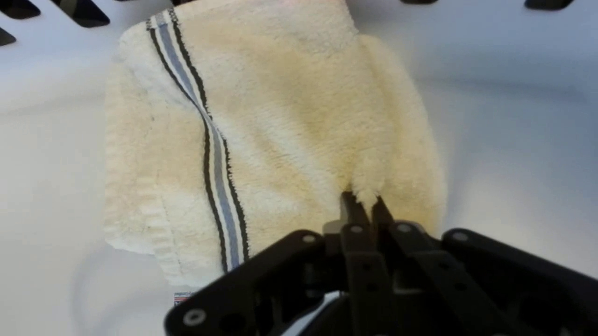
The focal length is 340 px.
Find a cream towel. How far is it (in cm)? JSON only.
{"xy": [289, 116], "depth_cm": 17.1}
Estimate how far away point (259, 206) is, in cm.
17.4
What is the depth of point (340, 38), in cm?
18.1
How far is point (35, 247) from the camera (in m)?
0.224
